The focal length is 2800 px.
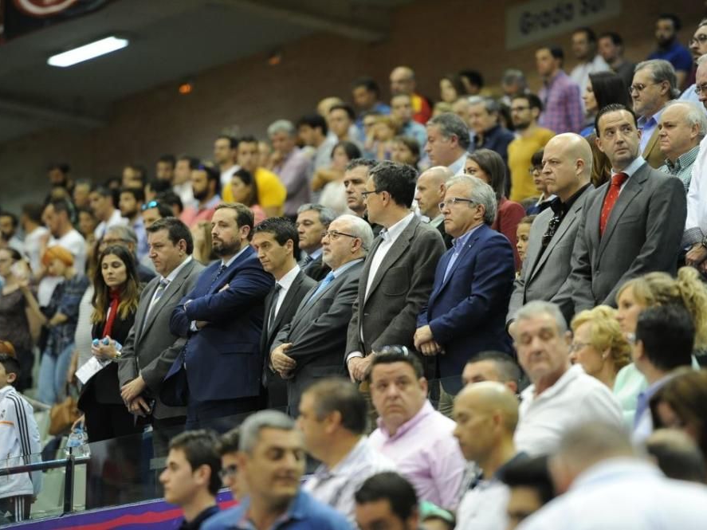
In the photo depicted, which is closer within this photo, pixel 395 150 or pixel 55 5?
pixel 395 150

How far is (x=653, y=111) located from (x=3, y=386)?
444 centimetres

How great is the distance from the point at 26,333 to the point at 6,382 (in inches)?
190

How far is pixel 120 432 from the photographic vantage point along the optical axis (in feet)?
57.6

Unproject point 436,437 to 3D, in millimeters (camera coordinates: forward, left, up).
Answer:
(10719, -318, -663)

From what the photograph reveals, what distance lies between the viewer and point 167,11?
29.5 metres

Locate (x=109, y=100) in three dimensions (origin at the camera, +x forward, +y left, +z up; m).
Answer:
(38.69, 3.37, 2.27)

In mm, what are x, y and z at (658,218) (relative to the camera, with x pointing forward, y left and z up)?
(12874, -1405, 213)

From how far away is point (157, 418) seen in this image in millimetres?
16797

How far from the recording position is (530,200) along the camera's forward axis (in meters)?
17.8

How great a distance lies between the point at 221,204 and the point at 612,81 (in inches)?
99.0

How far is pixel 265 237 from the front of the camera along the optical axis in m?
15.8

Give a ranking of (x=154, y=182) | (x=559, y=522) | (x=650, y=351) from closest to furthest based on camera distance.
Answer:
(x=559, y=522) < (x=650, y=351) < (x=154, y=182)

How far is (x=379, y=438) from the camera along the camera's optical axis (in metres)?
11.1

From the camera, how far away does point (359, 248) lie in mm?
15516

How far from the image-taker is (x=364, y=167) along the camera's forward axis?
16.7 metres

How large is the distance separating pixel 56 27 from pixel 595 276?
673 inches

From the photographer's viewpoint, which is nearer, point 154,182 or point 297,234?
point 297,234

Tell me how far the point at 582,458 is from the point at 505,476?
173 cm

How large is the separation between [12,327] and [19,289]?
34 centimetres

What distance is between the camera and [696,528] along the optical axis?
230 inches

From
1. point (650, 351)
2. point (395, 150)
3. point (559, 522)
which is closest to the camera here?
point (559, 522)

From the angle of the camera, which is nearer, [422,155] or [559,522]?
[559,522]
